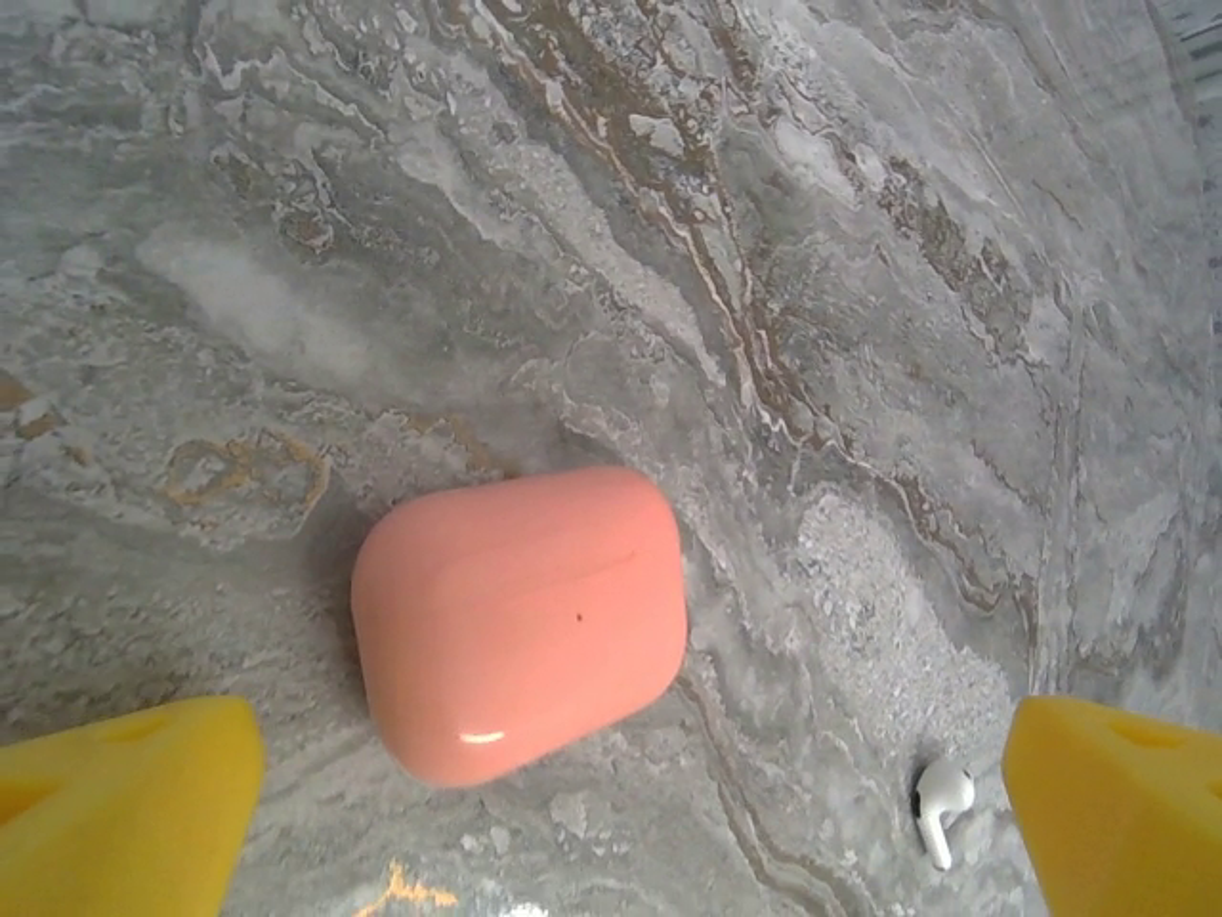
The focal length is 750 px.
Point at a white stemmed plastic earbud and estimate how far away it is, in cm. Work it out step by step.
Position in the image: (944, 788)
Edges: (926, 847), (954, 764)
Apparent span = √((954 − 926)² + (847 − 764)²) = 88 px
Actual span ≈ 2.7 cm
Distance from the camera = focal length × actual span / apparent span = 750 × 2.7 / 88 = 23.0 cm
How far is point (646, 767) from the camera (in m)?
0.155
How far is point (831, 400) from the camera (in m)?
0.207
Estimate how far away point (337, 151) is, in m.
0.118
